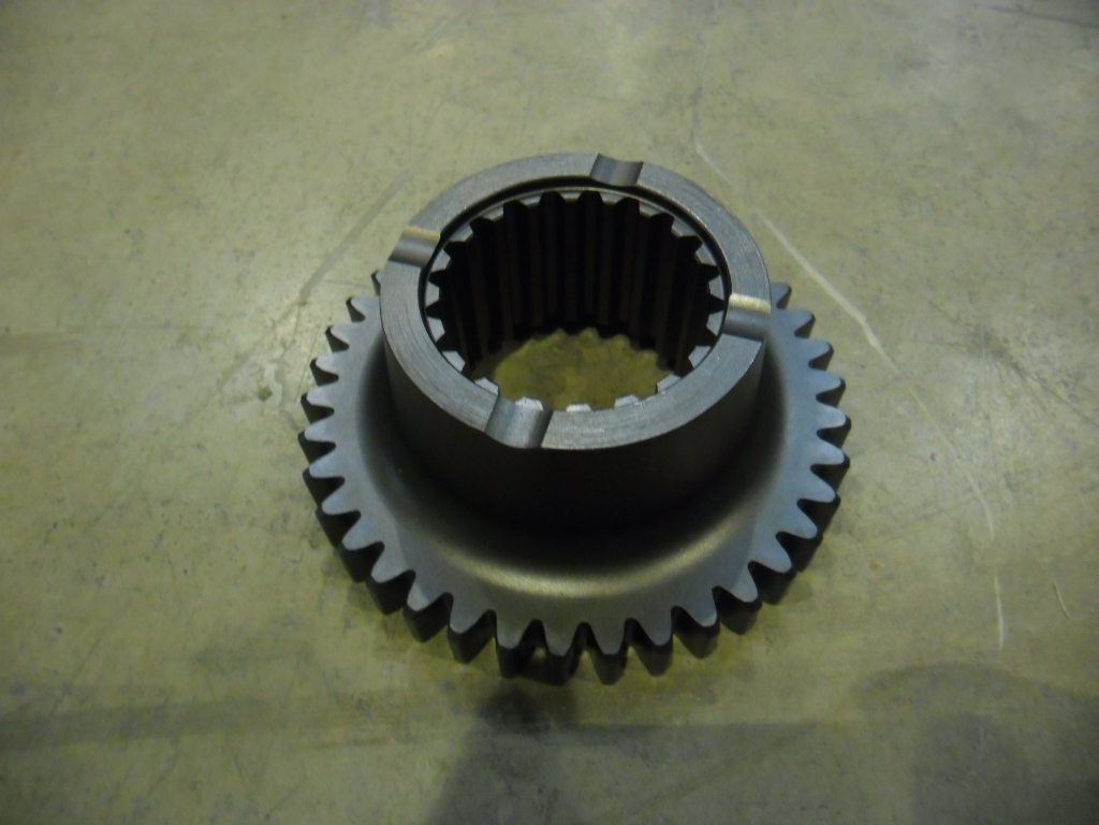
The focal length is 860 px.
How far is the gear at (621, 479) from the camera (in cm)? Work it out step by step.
Endpoints: (298, 438), (848, 434)
Actual size: about 14.5 cm
Apparent size = sqrt((848 - 298)^2 + (438 - 434)^2) = 550 px
Depth = focal length * actual size / apparent size = 860 * 14.5 / 550 = 22.7 cm
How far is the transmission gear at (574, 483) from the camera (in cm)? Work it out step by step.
Endpoints: (307, 415), (848, 418)
Actual size: about 14.3 cm
Apparent size = sqrt((848 - 307)^2 + (418 - 415)^2) = 541 px
Depth = focal length * actual size / apparent size = 860 * 14.3 / 541 = 22.7 cm
